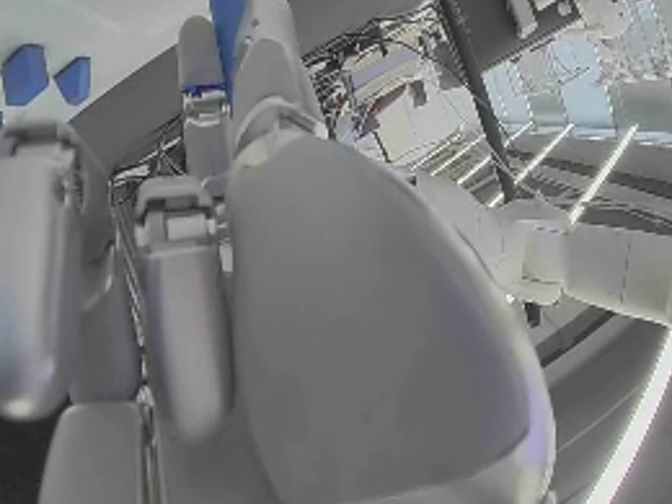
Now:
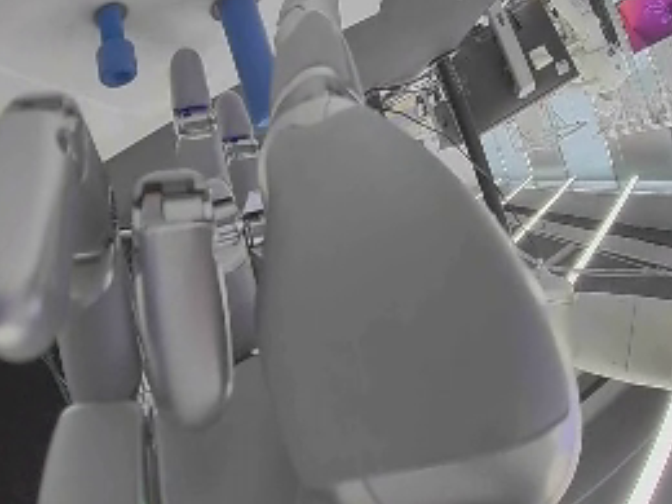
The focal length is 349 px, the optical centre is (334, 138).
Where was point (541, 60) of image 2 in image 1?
[543, 1]
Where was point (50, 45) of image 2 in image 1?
out of view
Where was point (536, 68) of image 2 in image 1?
[538, 8]
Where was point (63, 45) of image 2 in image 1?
out of view
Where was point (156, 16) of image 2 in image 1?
out of view
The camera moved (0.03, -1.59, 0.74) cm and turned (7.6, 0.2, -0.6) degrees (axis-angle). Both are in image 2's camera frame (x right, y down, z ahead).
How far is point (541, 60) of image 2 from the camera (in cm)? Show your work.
Same point in image 1: (543, 1)
Lens distortion: too large to triangulate
Depth ≈ 117.5 cm
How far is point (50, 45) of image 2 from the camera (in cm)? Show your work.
Same point in image 1: out of view, so can't triangulate
Depth ≈ 9.6 cm
